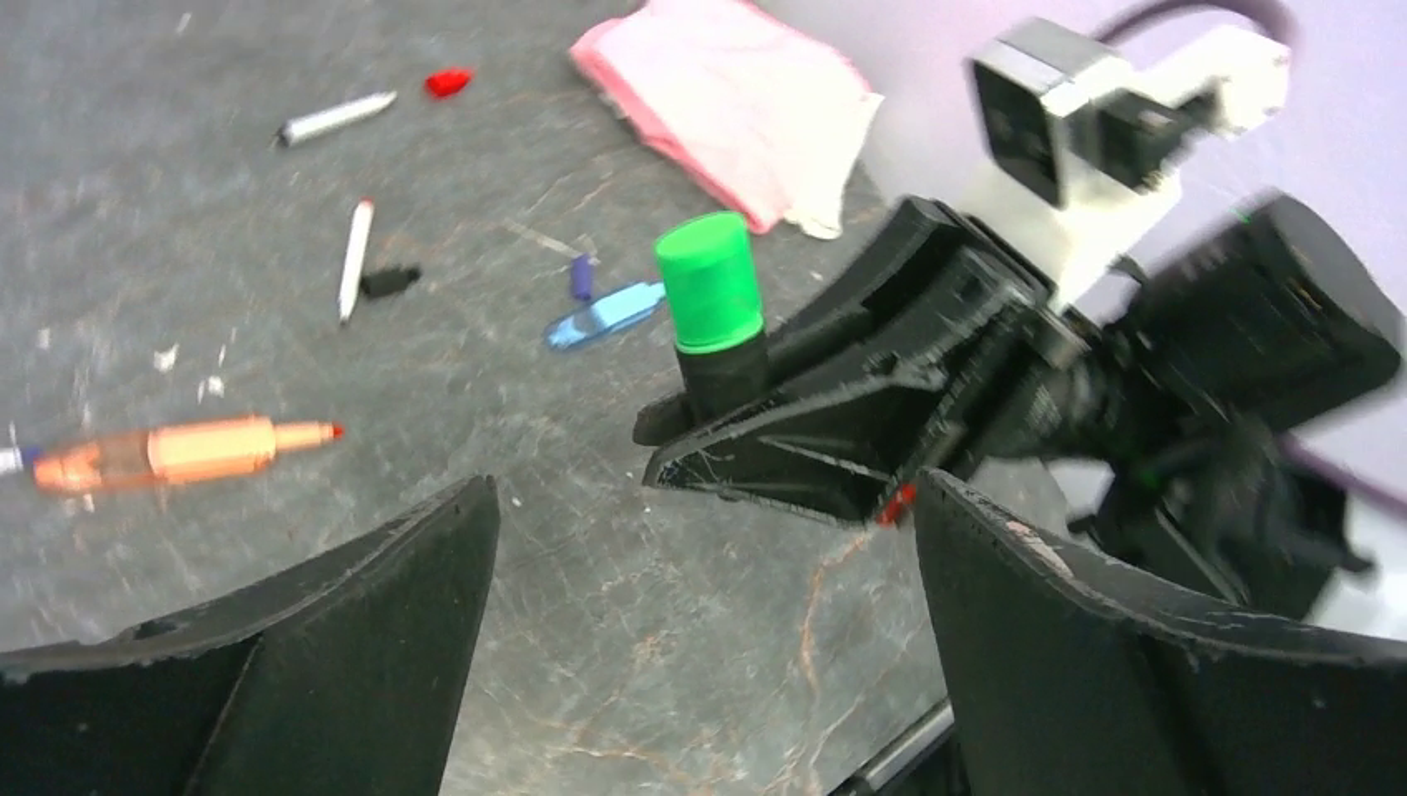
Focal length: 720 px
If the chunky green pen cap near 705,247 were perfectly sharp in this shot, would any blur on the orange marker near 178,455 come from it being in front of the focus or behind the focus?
Behind the focus.

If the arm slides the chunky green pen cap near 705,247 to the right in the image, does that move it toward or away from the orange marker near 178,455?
Away from.

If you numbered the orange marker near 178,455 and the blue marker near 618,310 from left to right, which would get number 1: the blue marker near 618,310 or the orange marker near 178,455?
The orange marker.

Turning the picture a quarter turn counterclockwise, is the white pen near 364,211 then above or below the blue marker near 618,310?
Below.

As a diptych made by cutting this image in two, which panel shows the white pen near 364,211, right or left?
Left.

